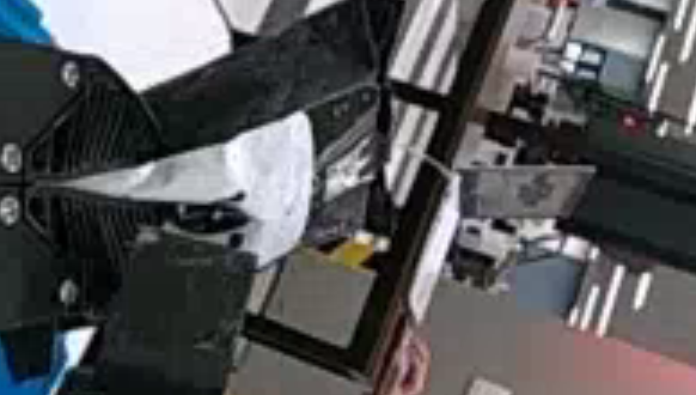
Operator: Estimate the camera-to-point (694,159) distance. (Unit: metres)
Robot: 1.79
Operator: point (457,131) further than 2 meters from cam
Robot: no
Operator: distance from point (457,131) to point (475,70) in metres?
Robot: 0.12
